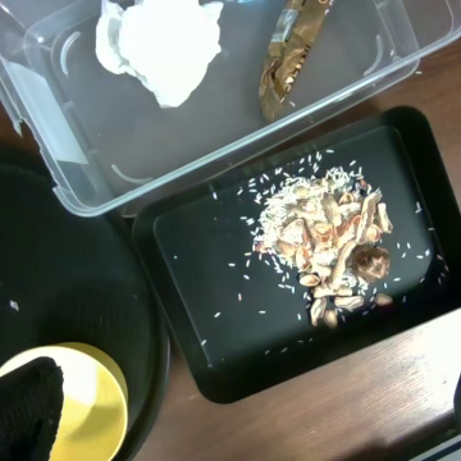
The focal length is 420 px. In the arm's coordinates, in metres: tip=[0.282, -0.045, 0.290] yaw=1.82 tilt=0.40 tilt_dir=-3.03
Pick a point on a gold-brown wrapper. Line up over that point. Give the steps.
Gold-brown wrapper: pixel (301, 19)
Spot straight below the gripper: (240, 255)
Offset right in the image ≈ 0.051 m
Offset up in the image ≈ 0.206 m
Image right, in the arm's axes = (cos(yaw), sin(yaw)) = (cos(1.82), sin(1.82)) = (-0.247, 0.969)
Image up, in the arm's axes = (-sin(yaw), cos(yaw)) = (-0.969, -0.247)
Move = offset right × image right + offset up × image up = 0.051 × (-0.247, 0.969) + 0.206 × (-0.969, -0.247) = (-0.212, -0.001) m
Goal = tip + move = (0.282, -0.045) + (-0.212, -0.001) = (0.070, -0.046) m
Length of the move = √((-0.212)² + (-0.001)²) = 0.212 m
Lined up already (within 0.02 m)? 0.212 ≥ 0.02, so no
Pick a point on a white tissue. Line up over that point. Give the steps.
White tissue: pixel (159, 36)
Spot straight below the gripper: (240, 255)
Offset right in the image ≈ -0.062 m
Offset up in the image ≈ 0.174 m
Image right, in the arm's axes = (cos(yaw), sin(yaw)) = (cos(1.82), sin(1.82)) = (-0.247, 0.969)
Image up, in the arm's axes = (-sin(yaw), cos(yaw)) = (-0.969, -0.247)
Move = offset right × image right + offset up × image up = -0.062 × (-0.247, 0.969) + 0.174 × (-0.969, -0.247) = (-0.153, -0.103) m
Goal = tip + move = (0.282, -0.045) + (-0.153, -0.103) = (0.129, -0.148) m
Length of the move = √((-0.153)² + (-0.103)²) = 0.184 m
Lined up already (within 0.02 m)? 0.184 ≥ 0.02, so no
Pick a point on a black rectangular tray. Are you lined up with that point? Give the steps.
Black rectangular tray: pixel (250, 341)
Spot straight below the gripper: (240, 255)
Offset right in the image ≈ 0.010 m
Offset up in the image ≈ -0.083 m
Image right, in the arm's axes = (cos(yaw), sin(yaw)) = (cos(1.82), sin(1.82)) = (-0.247, 0.969)
Image up, in the arm's axes = (-sin(yaw), cos(yaw)) = (-0.969, -0.247)
Move = offset right × image right + offset up × image up = 0.010 × (-0.247, 0.969) + (-0.083) × (-0.969, -0.247) = (0.078, 0.030) m
Goal = tip + move = (0.282, -0.045) + (0.078, 0.030) = (0.360, -0.015) m
Length of the move = √(0.078² + 0.030²) = 0.084 m
Lined up (within 0.02 m)? 0.084 ≥ 0.02, so no
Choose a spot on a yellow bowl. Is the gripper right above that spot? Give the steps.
Yellow bowl: pixel (96, 392)
Spot straight below the gripper: (240, 255)
Offset right in the image ≈ -0.135 m
Offset up in the image ≈ -0.129 m
Image right, in the arm's axes = (cos(yaw), sin(yaw)) = (cos(1.82), sin(1.82)) = (-0.247, 0.969)
Image up, in the arm's axes = (-sin(yaw), cos(yaw)) = (-0.969, -0.247)
Move = offset right × image right + offset up × image up = -0.135 × (-0.247, 0.969) + (-0.129) × (-0.969, -0.247) = (0.158, -0.099) m
Goal = tip + move = (0.282, -0.045) + (0.158, -0.099) = (0.440, -0.144) m
Length of the move = √(0.158² + (-0.099)²) = 0.186 m
Lined up (within 0.02 m)? 0.186 ≥ 0.02, so no
